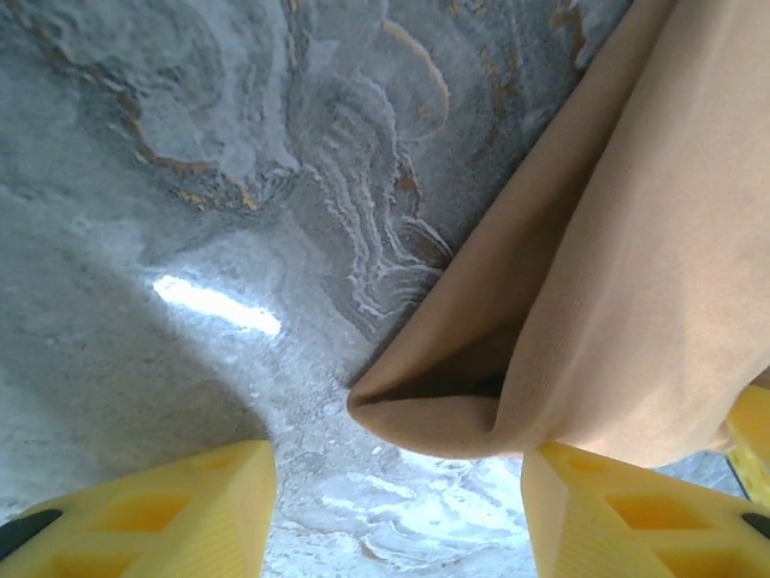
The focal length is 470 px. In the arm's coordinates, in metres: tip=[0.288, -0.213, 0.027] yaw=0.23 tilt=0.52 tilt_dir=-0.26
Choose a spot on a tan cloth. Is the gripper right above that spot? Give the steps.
Tan cloth: at (597, 318)
Where the gripper would land: (368, 415)
Gap right in the picture ≈ 0.037 m
Gap up in the picture ≈ 0.029 m
Picture right, in the arm's axes = (cos(yaw), sin(yaw)) = (cos(0.23), sin(0.23)) = (0.974, 0.228)
Picture up, in the arm's axes = (-sin(yaw), cos(yaw)) = (-0.228, 0.974)
Move = gap right * picture right + gap up * picture up = 0.037 * (0.974, 0.228) + 0.029 * (-0.228, 0.974) = (0.029, 0.037) m
Target = tip + move = (0.288, -0.213) + (0.029, 0.037) = (0.317, -0.176) m
Distance to move = sqrt(0.029^2 + 0.037^2) = 0.047 m
Lined up (within 0.02 m)? 0.047 >= 0.02, so no
